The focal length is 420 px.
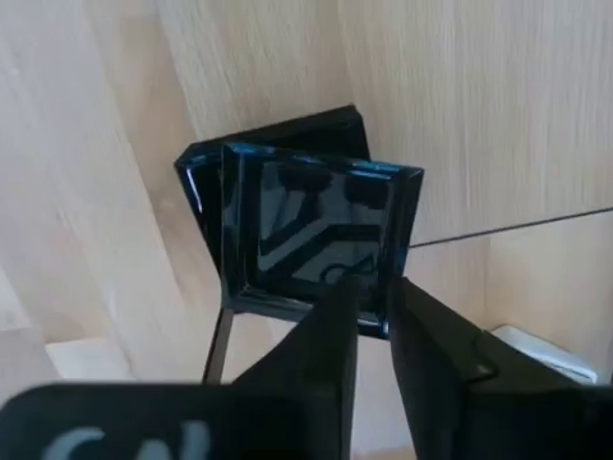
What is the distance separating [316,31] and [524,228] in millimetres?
167

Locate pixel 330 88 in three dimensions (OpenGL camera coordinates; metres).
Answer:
(0.012, 0.073, -0.214)

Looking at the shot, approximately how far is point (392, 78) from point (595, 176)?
13.7 cm

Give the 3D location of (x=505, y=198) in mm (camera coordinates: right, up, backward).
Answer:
(118, 19, -241)

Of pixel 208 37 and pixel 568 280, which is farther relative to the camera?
pixel 568 280

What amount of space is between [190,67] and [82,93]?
57 mm

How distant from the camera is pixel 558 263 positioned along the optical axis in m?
0.261

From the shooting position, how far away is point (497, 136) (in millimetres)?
226

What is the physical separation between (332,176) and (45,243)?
0.626ft

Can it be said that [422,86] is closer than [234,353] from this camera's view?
Yes

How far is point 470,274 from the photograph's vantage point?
0.262 m

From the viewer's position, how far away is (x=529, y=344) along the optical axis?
0.869 feet

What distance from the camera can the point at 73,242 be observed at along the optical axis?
0.808 ft

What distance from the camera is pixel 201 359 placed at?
285 millimetres

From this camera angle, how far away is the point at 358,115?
0.652 feet

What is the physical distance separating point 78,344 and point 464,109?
0.278 metres

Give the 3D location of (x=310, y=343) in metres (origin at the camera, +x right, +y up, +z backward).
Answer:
(0.001, -0.018, -0.068)

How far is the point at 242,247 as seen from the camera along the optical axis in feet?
0.517

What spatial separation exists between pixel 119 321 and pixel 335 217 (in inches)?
7.37

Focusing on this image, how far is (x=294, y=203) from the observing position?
15.1 centimetres

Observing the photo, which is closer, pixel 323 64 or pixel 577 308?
pixel 323 64
